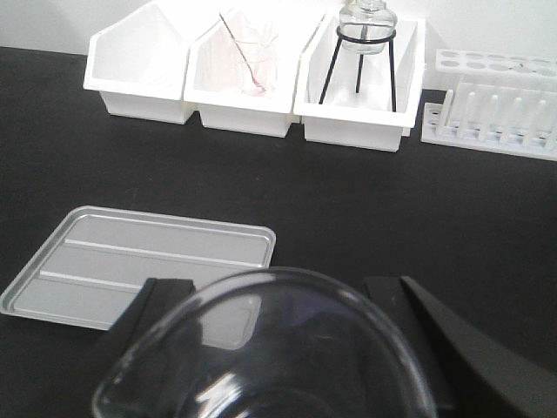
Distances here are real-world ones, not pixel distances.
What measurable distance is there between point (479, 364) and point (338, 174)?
0.487 metres

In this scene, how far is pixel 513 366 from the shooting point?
0.075 meters

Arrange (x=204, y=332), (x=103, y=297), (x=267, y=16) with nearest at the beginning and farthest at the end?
1. (x=204, y=332)
2. (x=103, y=297)
3. (x=267, y=16)

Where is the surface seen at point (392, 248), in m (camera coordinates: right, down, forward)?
(0.120, 0.056, 0.455)

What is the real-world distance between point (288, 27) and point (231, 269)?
18.69 inches

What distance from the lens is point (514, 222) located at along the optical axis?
48.4cm

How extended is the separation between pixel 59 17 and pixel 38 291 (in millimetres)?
657

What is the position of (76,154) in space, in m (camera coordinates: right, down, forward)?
(-0.282, -0.057, 0.601)

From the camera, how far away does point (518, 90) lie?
0.568m

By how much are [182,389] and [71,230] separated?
0.438m

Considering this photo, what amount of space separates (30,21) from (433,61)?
78.9 cm

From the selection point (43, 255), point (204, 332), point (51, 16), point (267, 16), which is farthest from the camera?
point (51, 16)

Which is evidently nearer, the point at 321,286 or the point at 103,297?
the point at 321,286

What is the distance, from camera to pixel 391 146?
58.9cm

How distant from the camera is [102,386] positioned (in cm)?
7.5

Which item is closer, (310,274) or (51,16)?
(310,274)

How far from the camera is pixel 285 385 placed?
4.00 inches

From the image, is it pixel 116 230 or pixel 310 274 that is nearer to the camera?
pixel 310 274

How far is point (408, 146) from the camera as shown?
60.5 cm

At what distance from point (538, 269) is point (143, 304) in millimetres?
444

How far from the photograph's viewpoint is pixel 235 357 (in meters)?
0.100

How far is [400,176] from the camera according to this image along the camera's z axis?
55.2 centimetres

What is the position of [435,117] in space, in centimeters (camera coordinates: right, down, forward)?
(23.6, -11.7, 64.9)
